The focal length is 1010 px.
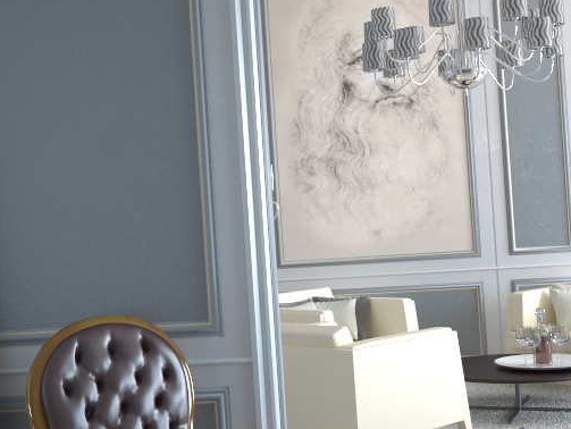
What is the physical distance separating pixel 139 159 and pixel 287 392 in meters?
1.59

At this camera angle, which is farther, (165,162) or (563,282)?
(563,282)

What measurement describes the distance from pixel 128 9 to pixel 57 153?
474mm

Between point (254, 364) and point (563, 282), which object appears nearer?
point (254, 364)

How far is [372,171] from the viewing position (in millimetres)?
6561

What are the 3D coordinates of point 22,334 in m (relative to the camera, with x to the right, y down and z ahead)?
(-0.78, 0.36, 2.93)

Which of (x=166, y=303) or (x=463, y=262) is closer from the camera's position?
(x=166, y=303)

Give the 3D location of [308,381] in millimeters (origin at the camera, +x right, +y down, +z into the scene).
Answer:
(89, 675, 4089)

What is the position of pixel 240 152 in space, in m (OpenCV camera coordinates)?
(-0.13, -0.18, 2.92)

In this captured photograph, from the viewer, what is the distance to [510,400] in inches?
219

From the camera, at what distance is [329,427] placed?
13.1 ft

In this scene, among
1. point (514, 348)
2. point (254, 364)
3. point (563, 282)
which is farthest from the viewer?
point (563, 282)

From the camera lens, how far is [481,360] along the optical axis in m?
5.51

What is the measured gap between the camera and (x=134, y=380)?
2683mm

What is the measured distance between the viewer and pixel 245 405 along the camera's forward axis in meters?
2.92

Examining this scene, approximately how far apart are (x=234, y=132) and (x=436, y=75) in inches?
152

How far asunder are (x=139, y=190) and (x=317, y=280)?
12.2 feet

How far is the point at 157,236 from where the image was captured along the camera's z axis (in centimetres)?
293

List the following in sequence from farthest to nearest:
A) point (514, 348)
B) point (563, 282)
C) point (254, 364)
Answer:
point (563, 282)
point (514, 348)
point (254, 364)

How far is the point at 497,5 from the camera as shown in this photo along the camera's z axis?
654 cm

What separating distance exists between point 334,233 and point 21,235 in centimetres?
379

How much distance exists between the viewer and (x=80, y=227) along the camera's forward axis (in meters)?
2.93

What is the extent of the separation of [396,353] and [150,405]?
63.9 inches
